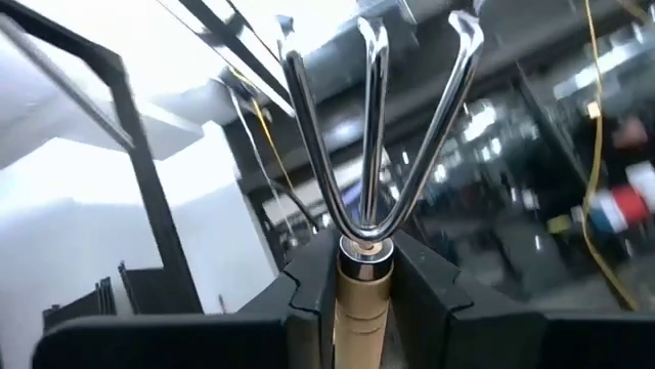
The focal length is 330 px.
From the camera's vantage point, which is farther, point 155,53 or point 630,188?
point 155,53

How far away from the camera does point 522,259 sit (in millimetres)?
3411

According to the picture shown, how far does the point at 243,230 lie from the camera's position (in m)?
3.736

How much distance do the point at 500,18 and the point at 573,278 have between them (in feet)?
8.863

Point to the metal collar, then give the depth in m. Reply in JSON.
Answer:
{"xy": [365, 269], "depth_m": 0.087}

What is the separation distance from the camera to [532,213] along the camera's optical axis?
3.411 meters

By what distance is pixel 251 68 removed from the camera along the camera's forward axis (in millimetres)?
1828

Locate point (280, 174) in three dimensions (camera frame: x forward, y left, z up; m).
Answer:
(3.800, 0.609, 0.107)

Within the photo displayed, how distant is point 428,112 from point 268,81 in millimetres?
2088

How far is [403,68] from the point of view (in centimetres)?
357.0

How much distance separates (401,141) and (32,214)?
355.7 cm

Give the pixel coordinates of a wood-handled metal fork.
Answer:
(368, 133)

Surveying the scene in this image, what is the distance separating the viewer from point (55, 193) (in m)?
2.915

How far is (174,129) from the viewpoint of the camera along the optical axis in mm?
3475

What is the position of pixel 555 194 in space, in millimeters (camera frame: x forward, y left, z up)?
(3357, -2255, -104)

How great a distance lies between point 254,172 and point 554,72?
329.4 centimetres

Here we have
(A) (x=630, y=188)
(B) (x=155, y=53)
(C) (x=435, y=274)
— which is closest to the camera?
(C) (x=435, y=274)

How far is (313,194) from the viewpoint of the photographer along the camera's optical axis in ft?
12.166

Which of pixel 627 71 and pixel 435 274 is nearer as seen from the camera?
pixel 435 274
